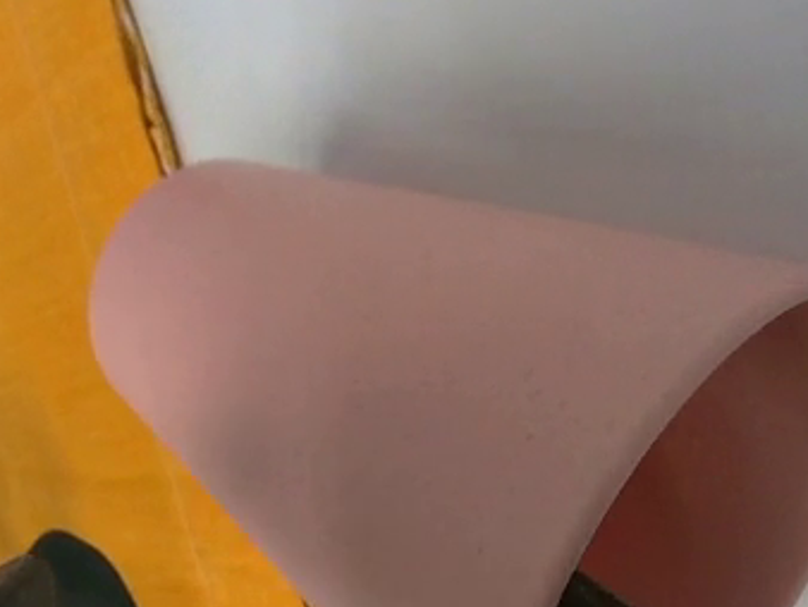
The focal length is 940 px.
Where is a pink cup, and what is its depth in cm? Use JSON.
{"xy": [453, 407], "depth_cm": 11.6}
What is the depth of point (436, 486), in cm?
11.6
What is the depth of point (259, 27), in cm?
21.2
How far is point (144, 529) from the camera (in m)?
0.324
